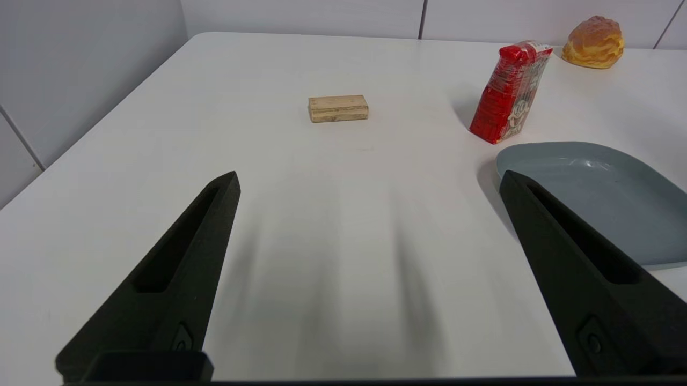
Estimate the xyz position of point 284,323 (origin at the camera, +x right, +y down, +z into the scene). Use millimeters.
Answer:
(-36, 71, 194)

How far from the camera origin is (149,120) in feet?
1.181

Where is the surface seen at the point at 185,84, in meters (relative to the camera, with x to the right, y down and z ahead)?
(-0.202, -0.140, 0.426)

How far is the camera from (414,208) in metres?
0.269

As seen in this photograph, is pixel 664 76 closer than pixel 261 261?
No

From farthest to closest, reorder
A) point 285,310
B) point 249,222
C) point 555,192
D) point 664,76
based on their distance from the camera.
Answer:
1. point 664,76
2. point 555,192
3. point 249,222
4. point 285,310

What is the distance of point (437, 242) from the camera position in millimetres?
243

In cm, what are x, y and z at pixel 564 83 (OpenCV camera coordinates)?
(29.1, -15.4, 46.2)

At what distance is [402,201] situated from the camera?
0.903 feet

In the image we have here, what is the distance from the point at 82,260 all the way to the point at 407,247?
8.42 inches

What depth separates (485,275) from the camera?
0.223 metres

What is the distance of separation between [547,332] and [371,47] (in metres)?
0.481

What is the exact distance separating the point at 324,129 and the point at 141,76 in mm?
293

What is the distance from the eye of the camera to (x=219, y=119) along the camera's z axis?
1.194ft

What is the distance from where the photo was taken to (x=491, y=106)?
330mm

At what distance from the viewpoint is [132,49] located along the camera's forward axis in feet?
1.437

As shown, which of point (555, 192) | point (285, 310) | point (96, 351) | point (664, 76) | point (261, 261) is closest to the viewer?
point (96, 351)

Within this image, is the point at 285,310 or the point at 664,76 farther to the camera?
the point at 664,76

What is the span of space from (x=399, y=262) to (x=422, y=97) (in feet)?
0.845

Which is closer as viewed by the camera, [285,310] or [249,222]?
[285,310]

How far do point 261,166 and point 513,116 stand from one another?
0.245 metres

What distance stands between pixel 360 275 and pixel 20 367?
181 millimetres

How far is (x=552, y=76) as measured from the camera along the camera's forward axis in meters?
0.481
